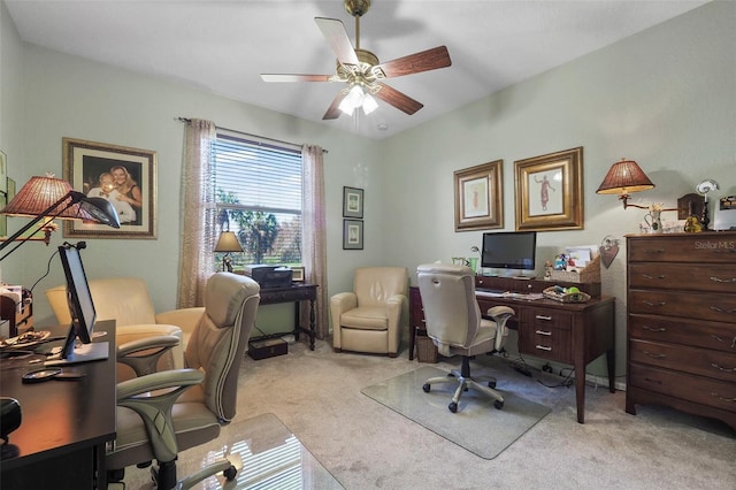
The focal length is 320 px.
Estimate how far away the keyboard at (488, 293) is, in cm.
287.9
